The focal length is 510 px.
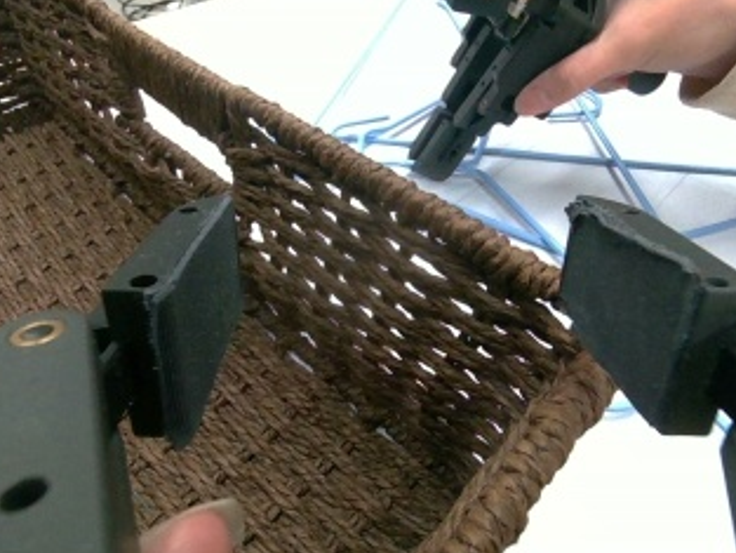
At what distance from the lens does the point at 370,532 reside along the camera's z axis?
187 millimetres

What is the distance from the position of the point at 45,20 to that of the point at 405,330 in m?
0.255

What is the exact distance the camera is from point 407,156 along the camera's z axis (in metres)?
0.328

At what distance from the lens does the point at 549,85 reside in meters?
0.256

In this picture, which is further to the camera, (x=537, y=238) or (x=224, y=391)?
(x=537, y=238)

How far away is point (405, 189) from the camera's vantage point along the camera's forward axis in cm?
14.2

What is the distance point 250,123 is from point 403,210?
7.2 centimetres

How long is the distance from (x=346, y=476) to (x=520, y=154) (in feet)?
0.832

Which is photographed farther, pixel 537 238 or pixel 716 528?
pixel 537 238

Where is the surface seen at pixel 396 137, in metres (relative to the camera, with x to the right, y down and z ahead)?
(0.020, -0.098, 0.362)

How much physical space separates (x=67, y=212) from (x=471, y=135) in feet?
0.770

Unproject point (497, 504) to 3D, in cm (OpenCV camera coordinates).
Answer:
(2.1, 3.7, 8.3)

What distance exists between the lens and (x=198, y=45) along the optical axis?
1.413ft

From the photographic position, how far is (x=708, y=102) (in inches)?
10.87

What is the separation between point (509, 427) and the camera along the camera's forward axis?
14.6 centimetres

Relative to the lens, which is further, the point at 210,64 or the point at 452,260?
the point at 210,64

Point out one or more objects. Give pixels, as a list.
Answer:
- hangers (598,158)

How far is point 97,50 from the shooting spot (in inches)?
9.29
